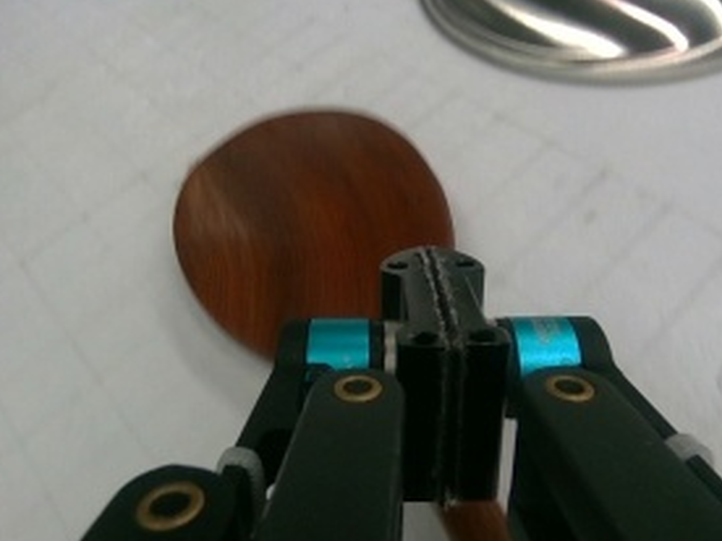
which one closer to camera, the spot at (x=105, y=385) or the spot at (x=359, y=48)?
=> The spot at (x=105, y=385).
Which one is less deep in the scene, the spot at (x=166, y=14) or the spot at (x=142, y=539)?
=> The spot at (x=142, y=539).
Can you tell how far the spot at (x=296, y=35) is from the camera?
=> 9.0 inches.
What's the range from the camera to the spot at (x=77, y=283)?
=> 6.8 inches.
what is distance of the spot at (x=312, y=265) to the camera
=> 5.5 inches.
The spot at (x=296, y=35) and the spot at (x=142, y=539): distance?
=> 8.4 inches.
